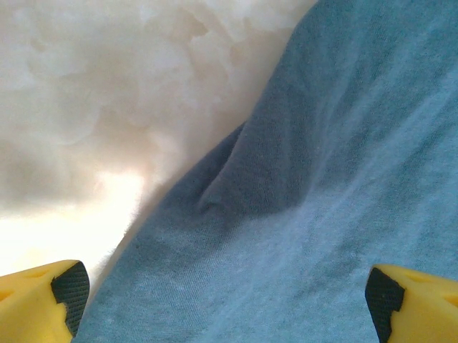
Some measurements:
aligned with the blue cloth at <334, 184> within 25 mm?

no

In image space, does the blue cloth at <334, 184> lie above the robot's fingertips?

Yes.

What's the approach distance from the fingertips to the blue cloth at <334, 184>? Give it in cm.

About 5.0 cm, forward only.

